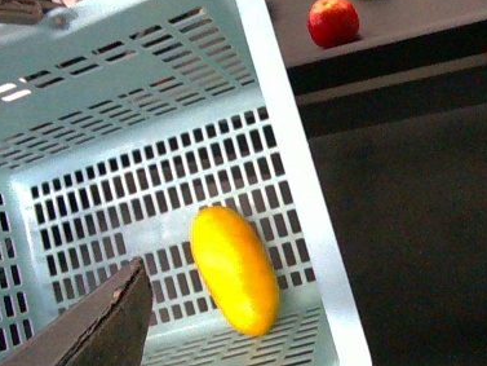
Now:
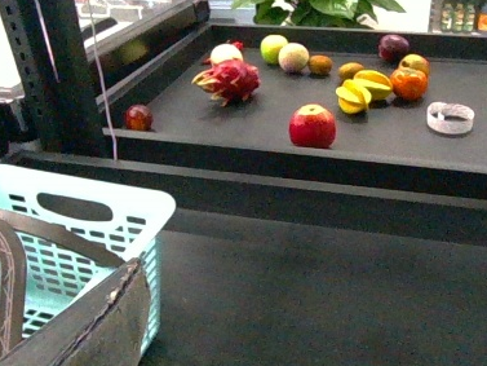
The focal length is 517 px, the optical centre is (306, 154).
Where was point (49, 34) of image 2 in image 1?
hidden
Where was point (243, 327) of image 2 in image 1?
hidden
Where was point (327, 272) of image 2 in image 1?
[391, 172]
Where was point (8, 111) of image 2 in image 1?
hidden
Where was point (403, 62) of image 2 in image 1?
out of view
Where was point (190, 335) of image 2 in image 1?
hidden
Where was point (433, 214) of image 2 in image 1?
[484, 75]
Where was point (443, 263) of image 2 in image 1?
out of view
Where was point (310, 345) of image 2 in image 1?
[395, 254]
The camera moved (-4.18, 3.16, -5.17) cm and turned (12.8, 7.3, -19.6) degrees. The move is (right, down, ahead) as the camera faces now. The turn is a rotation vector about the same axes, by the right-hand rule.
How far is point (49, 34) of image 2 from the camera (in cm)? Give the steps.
In image 1: hidden, so can't triangulate
Depth by eye ≈ 86.7 cm
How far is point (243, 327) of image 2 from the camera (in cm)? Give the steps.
In image 1: hidden, so can't triangulate
Depth by eye ≈ 64.1 cm
